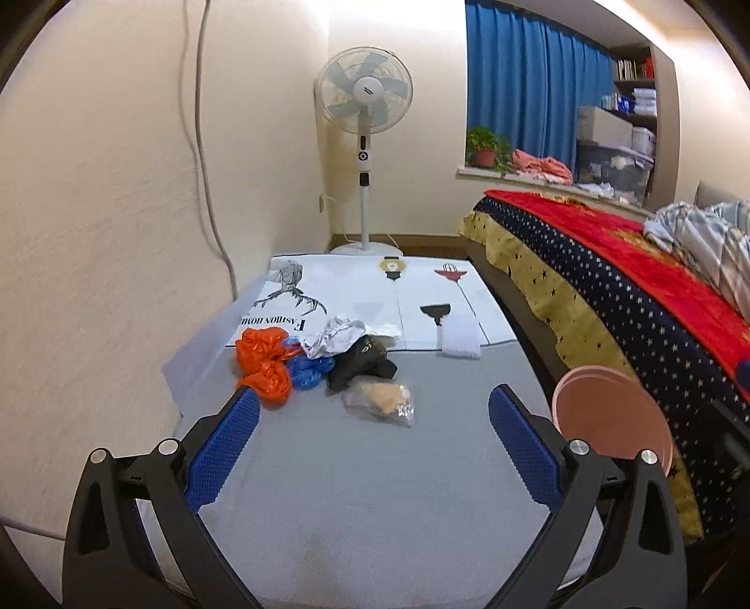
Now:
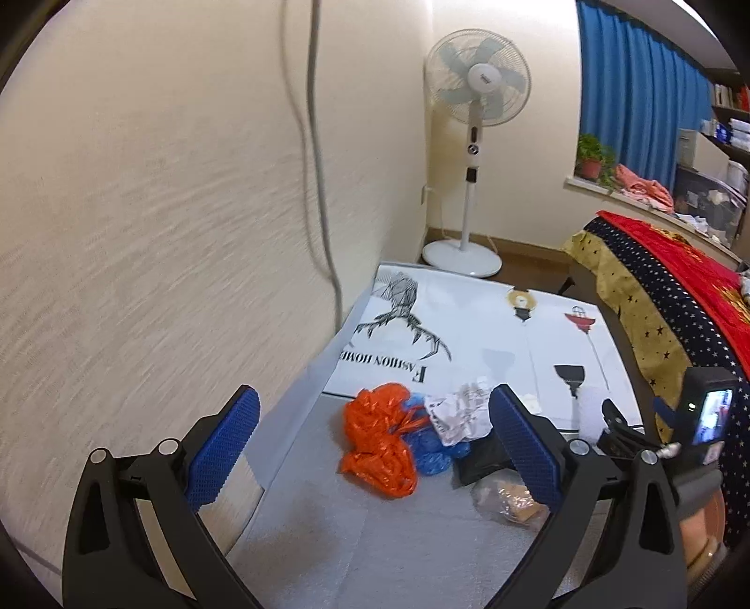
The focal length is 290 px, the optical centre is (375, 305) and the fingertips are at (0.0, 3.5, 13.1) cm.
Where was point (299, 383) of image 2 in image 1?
[204, 332]
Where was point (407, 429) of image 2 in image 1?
[286, 358]
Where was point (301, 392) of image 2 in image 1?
[206, 340]
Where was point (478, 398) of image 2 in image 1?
[337, 325]
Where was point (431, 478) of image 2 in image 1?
[308, 391]
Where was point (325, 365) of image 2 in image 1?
[225, 323]
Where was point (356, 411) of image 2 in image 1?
[242, 341]
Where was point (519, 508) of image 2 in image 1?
[381, 403]
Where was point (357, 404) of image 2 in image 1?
[243, 337]
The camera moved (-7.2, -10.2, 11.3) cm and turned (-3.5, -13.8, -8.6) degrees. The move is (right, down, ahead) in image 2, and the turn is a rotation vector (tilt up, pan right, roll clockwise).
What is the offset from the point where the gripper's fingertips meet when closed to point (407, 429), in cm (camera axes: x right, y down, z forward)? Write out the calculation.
Same point in image 1: (286, 358)
Lens distortion: too large to triangulate
Depth by eye ~ 29.9 cm
Right of the camera ~ 3.5 cm
Down from the camera ~ 13.8 cm
From the fingertips = (right, down, depth) - fingertips = (3.5, 13.8, 29.9) - (0.0, 3.5, 13.1) = (3.5, 10.3, 16.8) cm
Would the fingertips close on that exact spot? no
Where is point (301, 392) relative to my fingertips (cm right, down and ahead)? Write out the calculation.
Same point in image 1: (206, 340)
Lens distortion: noticeable, but triangulation still works here
Without the rotation = (206, 340) rotated by (3.5, 13.8, 8.6) degrees = (288, 301)
Parallax in y = 301 - 392 = -91 px
Pixels from centre = 301 - 305 = -4 px
Depth = (focal length * move down - pixels from centre * move ahead) / parallax = (290 * (-10.2) - (-4) * 11.3) / (-91) = (-2958 - (-45.2)) / (-91) = -2912.8 / (-91) = 32.0 cm
Right of the camera ~ -8.7 cm
Down from the camera ~ 10.2 cm
From the fingertips = (right, down, depth) - fingertips = (-8.7, 10.2, 32.0) - (0.0, 3.5, 13.1) = (-8.7, 6.7, 18.9) cm
Would the fingertips close on that exact spot? no
